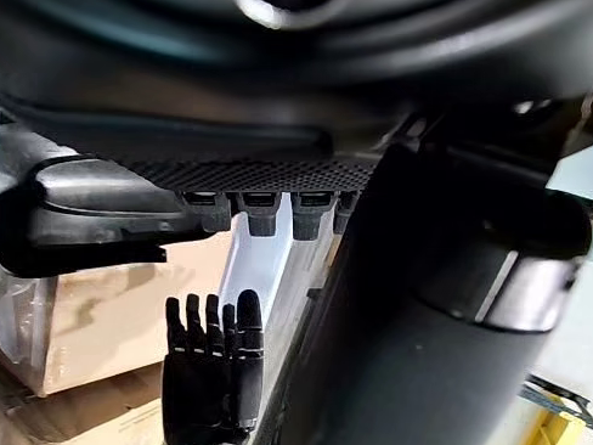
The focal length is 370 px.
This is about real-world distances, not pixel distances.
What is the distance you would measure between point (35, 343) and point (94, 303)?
0.220ft

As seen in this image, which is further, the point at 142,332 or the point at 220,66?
the point at 142,332

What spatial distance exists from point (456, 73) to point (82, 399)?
1.606ft

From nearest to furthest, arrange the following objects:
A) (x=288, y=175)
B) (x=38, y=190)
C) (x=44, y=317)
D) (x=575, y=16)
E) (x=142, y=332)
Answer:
(x=575, y=16)
(x=288, y=175)
(x=38, y=190)
(x=44, y=317)
(x=142, y=332)

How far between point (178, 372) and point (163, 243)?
0.140m

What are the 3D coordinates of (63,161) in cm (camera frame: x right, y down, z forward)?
(-19.0, -4.9, 30.6)

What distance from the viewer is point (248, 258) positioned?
0.548m

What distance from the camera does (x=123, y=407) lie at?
1.346 ft

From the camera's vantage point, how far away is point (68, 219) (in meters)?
0.325

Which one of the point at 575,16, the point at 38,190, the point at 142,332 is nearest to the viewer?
the point at 575,16

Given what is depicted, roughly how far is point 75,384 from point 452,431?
1.473ft

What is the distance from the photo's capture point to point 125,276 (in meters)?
0.399

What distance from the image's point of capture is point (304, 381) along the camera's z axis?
67mm

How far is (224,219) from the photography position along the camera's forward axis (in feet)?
0.461

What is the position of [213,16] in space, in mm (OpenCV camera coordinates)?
(-10, -23, 45)

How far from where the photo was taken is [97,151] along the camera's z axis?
0.068 meters

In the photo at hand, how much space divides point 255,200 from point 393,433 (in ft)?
0.276

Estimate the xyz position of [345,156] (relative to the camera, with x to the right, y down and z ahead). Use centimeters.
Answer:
(0.8, -1.1, 6.5)

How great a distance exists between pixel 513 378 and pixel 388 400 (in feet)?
0.063

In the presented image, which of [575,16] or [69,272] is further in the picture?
[69,272]

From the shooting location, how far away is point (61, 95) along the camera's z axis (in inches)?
2.10

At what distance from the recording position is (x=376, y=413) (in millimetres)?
59

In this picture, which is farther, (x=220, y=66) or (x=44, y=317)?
(x=44, y=317)
